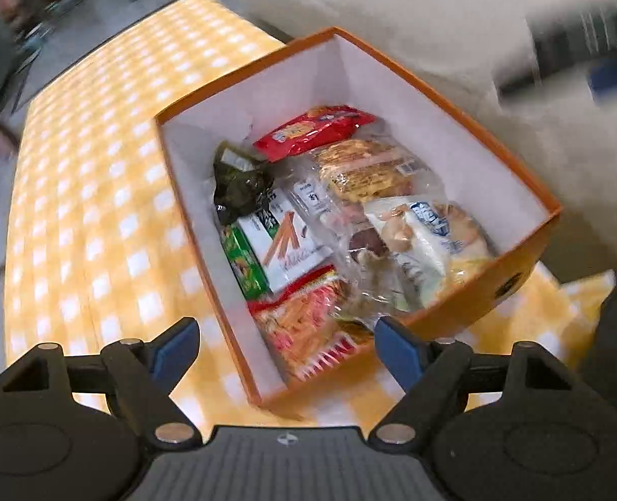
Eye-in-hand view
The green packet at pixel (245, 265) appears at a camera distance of 33.6 centimetres.
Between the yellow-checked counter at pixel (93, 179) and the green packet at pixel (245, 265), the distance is 33.0 centimetres.
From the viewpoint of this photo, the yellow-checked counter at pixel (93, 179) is 49.4 centimetres away.
